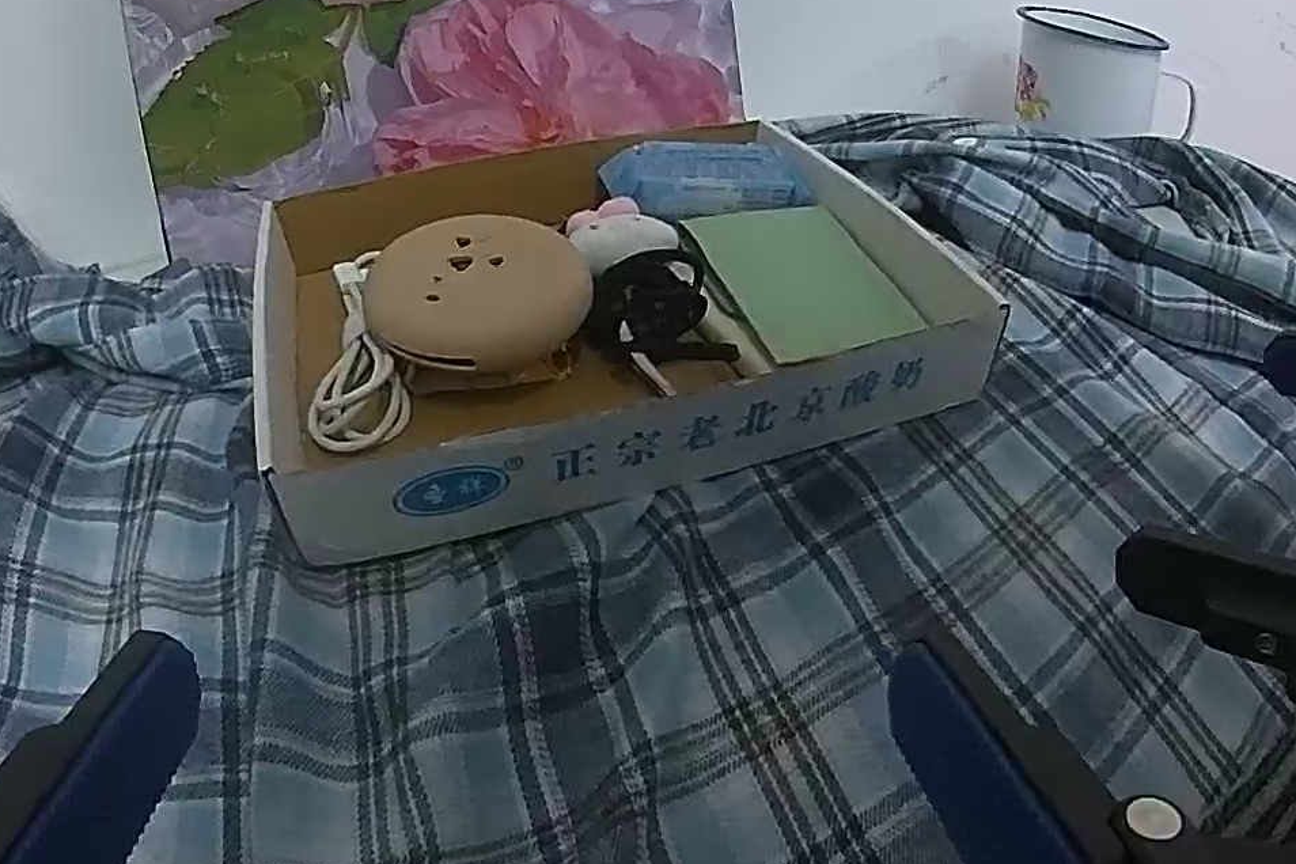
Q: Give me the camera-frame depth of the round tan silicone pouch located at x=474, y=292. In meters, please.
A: 0.280
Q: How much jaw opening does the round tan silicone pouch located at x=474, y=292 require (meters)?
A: 0.077
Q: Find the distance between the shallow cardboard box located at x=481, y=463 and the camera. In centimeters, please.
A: 21.7
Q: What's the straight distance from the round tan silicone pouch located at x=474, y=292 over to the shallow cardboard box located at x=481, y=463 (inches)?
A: 3.2
